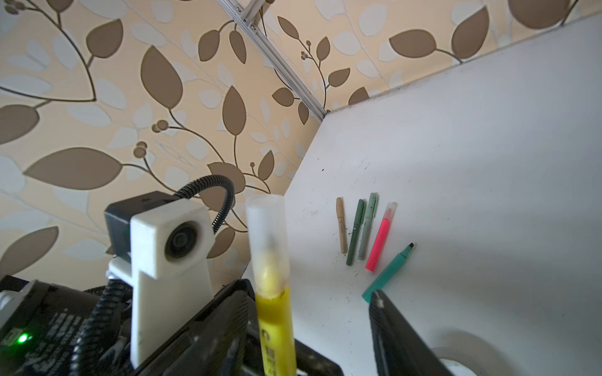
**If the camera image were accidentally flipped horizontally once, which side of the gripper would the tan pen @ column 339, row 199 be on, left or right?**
Left

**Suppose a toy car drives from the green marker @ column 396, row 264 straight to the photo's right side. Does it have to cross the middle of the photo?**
No

